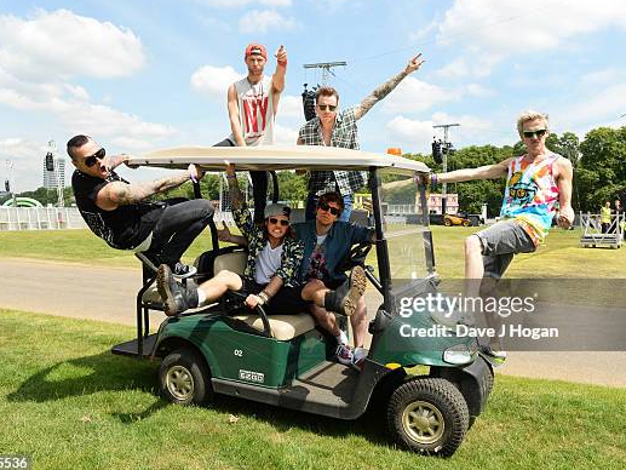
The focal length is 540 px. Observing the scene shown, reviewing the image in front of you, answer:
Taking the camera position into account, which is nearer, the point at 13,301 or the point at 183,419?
the point at 183,419

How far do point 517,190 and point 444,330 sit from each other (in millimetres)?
1107

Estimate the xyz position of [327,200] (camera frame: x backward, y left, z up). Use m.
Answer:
(-4.08, -0.11, 0.26)

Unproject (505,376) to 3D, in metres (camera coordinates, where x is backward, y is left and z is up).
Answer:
(-4.94, -1.76, -1.29)

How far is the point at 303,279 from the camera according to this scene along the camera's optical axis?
4147mm

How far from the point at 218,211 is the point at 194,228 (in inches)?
18.4

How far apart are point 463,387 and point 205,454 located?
1.66 meters

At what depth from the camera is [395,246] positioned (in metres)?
3.67

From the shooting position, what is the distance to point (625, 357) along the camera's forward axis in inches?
223

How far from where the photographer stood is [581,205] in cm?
5459

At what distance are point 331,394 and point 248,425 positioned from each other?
0.64 m

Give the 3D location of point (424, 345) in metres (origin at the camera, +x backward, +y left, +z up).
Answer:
(-3.29, -0.68, -0.67)

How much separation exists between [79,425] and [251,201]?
7.15 feet

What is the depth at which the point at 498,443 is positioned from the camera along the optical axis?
345 cm

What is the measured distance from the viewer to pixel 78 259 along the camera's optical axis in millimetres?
15674

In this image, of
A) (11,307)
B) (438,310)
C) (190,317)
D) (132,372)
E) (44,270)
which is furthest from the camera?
(44,270)

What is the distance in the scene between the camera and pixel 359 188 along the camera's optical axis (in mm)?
4210

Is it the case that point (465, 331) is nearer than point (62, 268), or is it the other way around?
point (465, 331)

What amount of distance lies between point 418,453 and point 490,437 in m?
0.57

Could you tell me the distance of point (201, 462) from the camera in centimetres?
329

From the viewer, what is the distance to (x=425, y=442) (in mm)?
3310

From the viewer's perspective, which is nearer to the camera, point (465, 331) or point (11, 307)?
point (465, 331)

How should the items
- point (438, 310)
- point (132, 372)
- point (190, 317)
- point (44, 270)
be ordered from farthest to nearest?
point (44, 270) > point (132, 372) > point (190, 317) > point (438, 310)
